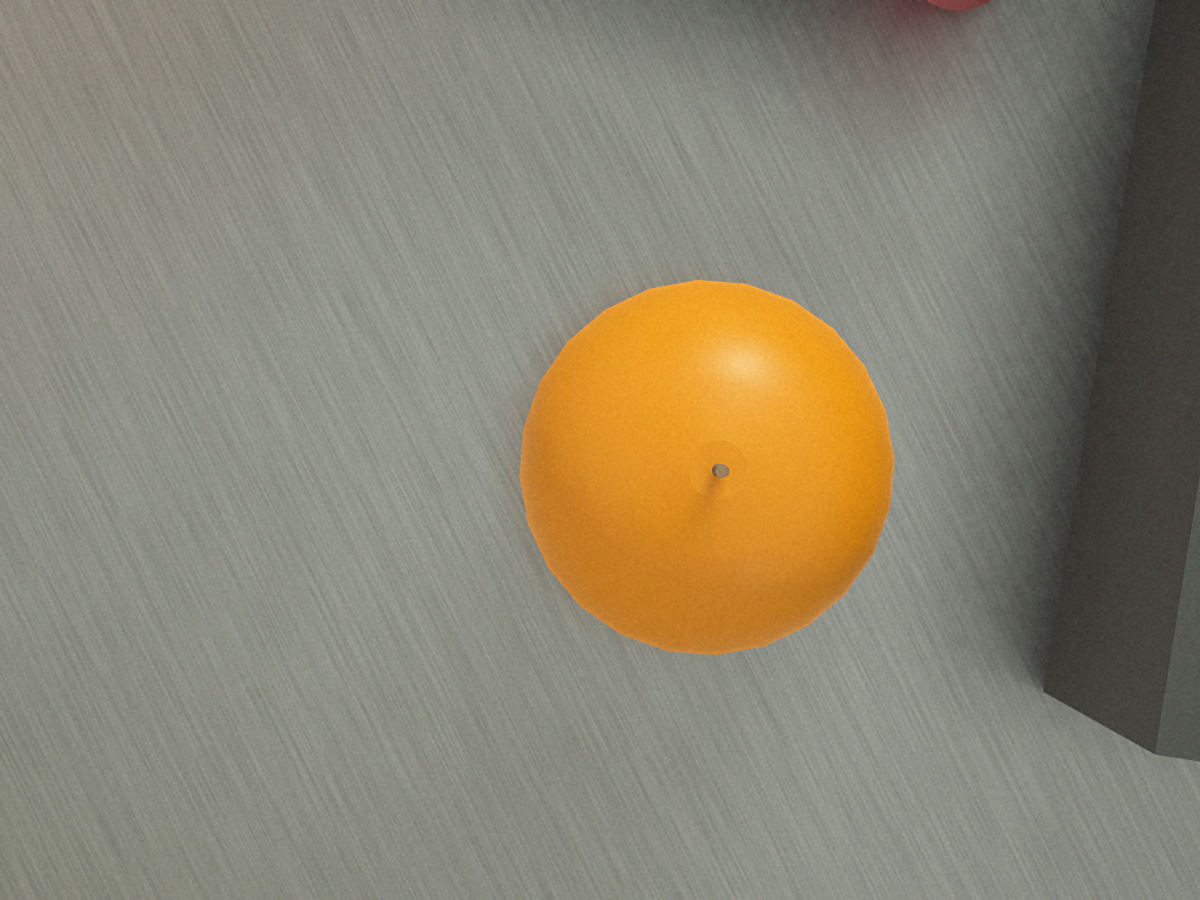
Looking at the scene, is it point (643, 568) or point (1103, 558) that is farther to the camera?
point (1103, 558)

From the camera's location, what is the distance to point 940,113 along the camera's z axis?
37.3 centimetres

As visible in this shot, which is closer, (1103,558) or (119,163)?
(1103,558)

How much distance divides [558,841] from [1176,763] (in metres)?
0.15

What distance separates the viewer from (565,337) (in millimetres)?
373

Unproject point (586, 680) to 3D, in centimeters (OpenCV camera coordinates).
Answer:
(-0.3, 5.5, 37.3)

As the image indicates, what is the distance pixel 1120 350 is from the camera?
14.04 inches

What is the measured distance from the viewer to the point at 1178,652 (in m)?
0.30

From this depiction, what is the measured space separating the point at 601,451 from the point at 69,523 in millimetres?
144

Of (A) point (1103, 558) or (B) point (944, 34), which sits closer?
(A) point (1103, 558)

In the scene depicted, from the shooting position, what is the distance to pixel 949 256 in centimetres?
37.3

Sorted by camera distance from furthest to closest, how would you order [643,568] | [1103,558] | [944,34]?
[944,34] > [1103,558] > [643,568]

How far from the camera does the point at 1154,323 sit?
0.34 meters

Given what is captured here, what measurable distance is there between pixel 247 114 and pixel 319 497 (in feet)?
0.30

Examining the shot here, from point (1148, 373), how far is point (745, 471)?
0.322 feet

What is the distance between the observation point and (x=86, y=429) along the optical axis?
0.37 metres

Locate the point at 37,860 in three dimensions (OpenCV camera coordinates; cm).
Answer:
(-13.3, 9.7, 37.3)

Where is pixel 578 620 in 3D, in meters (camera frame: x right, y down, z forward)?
(-0.005, 0.040, 0.373)

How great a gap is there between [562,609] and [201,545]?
87 mm

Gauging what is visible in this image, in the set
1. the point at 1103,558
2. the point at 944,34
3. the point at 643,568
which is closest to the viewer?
the point at 643,568

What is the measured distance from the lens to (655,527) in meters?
0.30

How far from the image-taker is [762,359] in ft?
1.00
